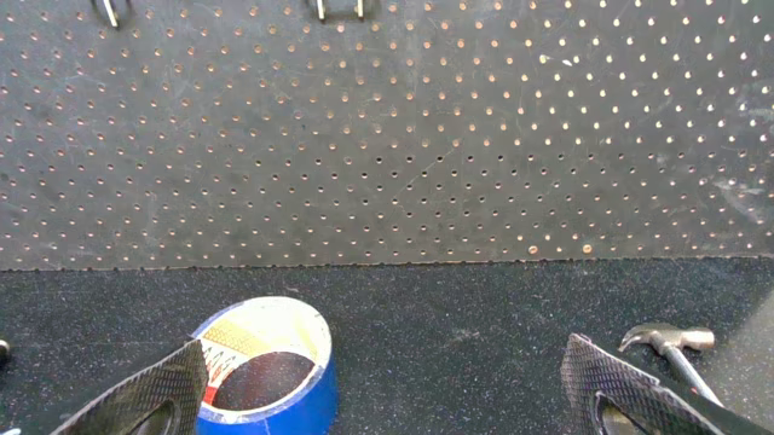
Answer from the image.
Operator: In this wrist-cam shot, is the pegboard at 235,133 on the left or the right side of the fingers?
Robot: left
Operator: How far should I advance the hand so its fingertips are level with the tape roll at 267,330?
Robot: 0.139 metres
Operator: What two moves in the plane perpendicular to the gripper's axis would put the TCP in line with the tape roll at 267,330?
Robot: 0.088 metres left, 0.131 metres down
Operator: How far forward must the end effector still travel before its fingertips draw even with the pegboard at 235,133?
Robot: 0.252 metres
